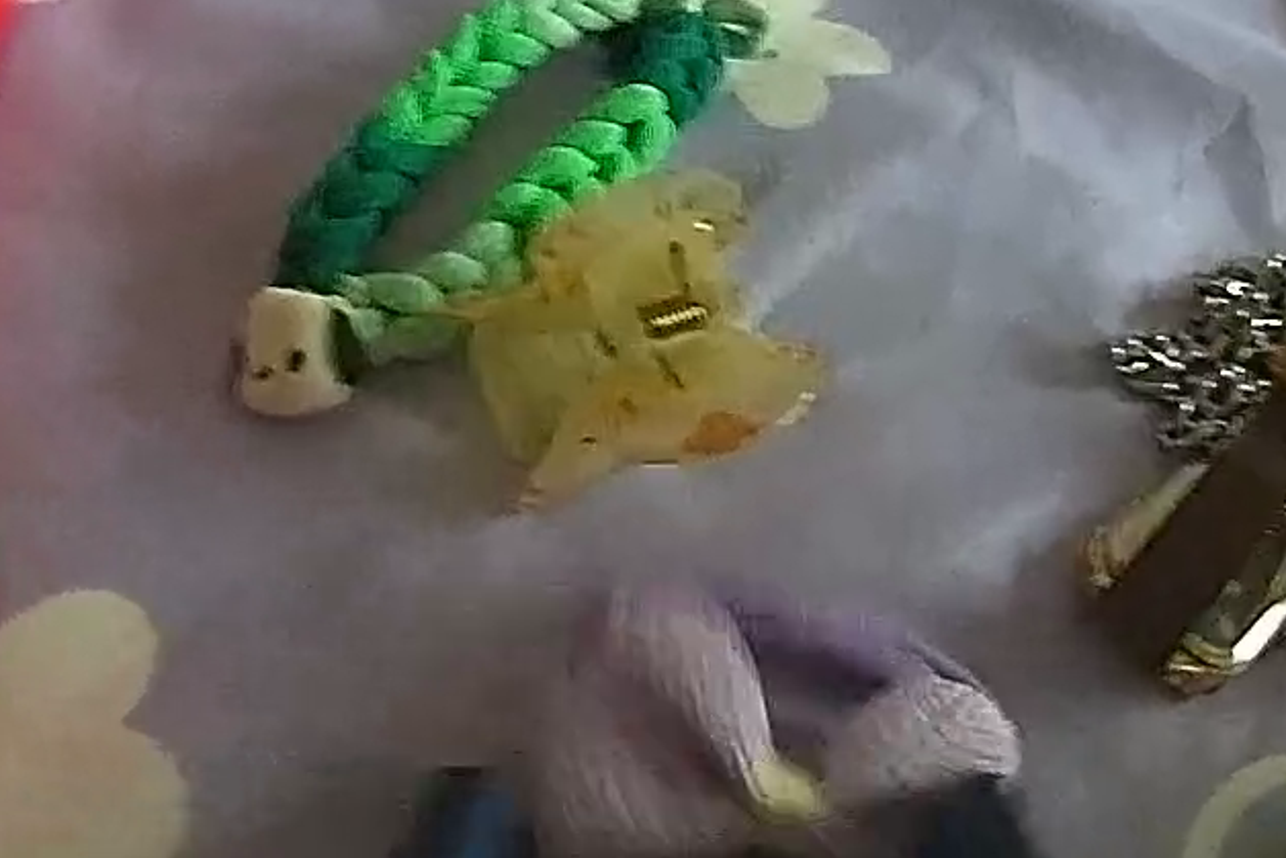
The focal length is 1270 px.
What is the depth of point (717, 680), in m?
0.12
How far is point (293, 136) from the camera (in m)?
0.17
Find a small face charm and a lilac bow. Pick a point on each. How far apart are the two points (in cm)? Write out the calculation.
Small face charm: pixel (291, 336), depth ≈ 14.3 cm
Lilac bow: pixel (701, 734), depth ≈ 11.8 cm
Offset in the image plane ≈ 6.4 cm
Depth offset = 14.3 - 11.8 = 2.5 cm
Straight-line distance = sqrt(offset in the image plane^2 + depth offset^2) = sqrt(6.4^2 + 2.5^2) = 6.9 cm
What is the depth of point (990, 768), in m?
0.12
